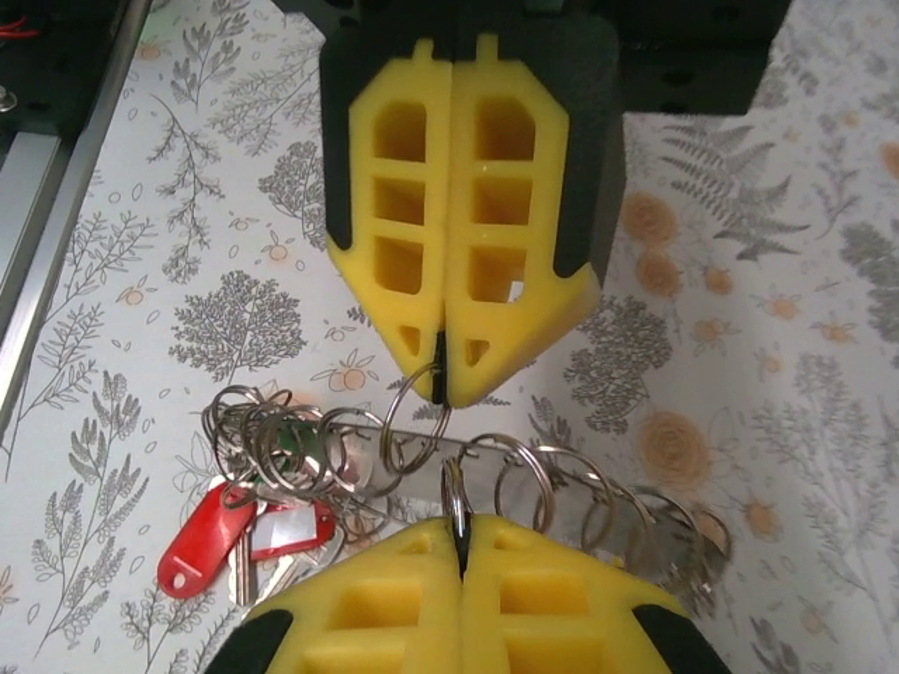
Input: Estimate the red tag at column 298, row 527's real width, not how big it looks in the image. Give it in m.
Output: ~0.020 metres
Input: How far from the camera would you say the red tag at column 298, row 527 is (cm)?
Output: ~23.2 centimetres
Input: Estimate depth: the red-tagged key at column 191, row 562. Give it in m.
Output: ~0.217 metres
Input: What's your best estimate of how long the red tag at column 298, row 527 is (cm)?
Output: ~3.4 centimetres
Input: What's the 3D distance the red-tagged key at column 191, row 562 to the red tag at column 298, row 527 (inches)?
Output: ~1.7 inches
